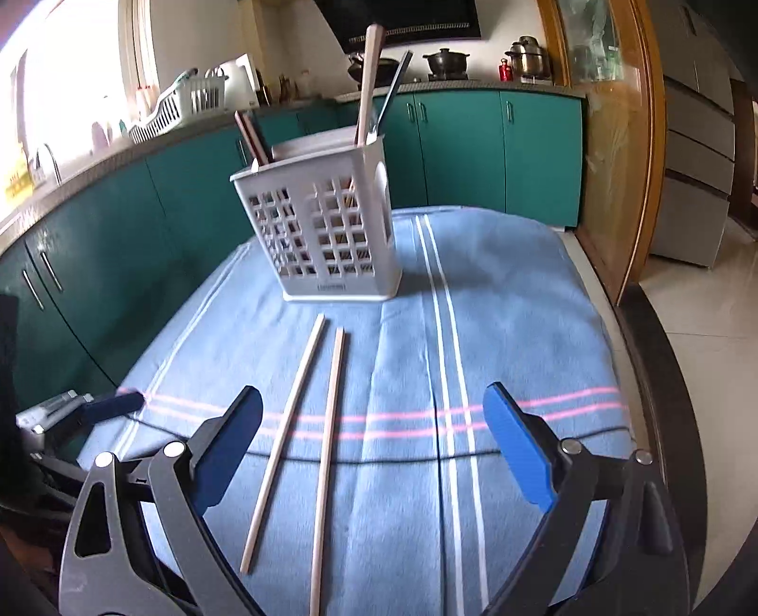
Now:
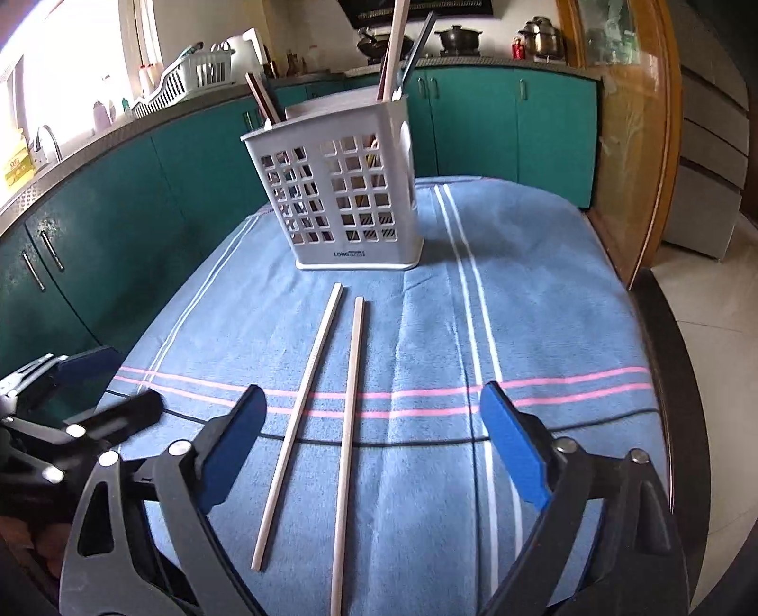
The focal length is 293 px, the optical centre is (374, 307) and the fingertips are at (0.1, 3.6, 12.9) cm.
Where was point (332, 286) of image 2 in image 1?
[316, 318]
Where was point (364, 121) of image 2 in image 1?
[340, 164]
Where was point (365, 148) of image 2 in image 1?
[342, 190]
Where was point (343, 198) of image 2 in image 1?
[324, 236]
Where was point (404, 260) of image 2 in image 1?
[382, 293]
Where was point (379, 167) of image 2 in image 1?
[356, 207]
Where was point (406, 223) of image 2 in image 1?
[383, 258]
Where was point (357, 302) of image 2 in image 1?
[337, 333]
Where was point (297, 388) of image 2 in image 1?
[282, 411]
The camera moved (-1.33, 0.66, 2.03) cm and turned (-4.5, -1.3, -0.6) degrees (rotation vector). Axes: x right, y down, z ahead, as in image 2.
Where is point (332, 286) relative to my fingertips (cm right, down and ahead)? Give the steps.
Same point in image 1: (316, 318)
Lens distortion: small
Without the rotation = (316, 318) rotated by (4.5, 1.3, 0.6) degrees = (323, 294)
Parallax in x = 323 - 332 = -9 px, too small to triangulate
Estimated depth ≈ 28.1 cm
Right of the camera = (x - centre x) · depth / focal length = (332 - 374) · 28.1 / 293 = -4.0 cm
Down from the camera = (y - centre y) · depth / focal length = (286 - 307) · 28.1 / 293 = -2.0 cm
From the fingertips = (right, down, depth) - fingertips = (-4.0, -2.0, 28.1) - (0.1, 3.6, 12.9) = (-4.1, -5.6, 15.2) cm
Would closing now pinch that exact spot? no
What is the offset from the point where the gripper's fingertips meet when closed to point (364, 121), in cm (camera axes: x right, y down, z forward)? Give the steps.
Same point in image 1: (340, 164)
Lens distortion: too large to triangulate
Estimated depth ≈ 18.1 cm
Right of the camera ≈ -0.8 cm
Down from the camera ≈ -13.6 cm
From the fingertips = (right, down, depth) - fingertips = (-0.8, -13.6, 18.1) - (0.1, 3.6, 12.9) = (-0.9, -17.2, 5.2) cm
Would closing now pinch that exact spot? no
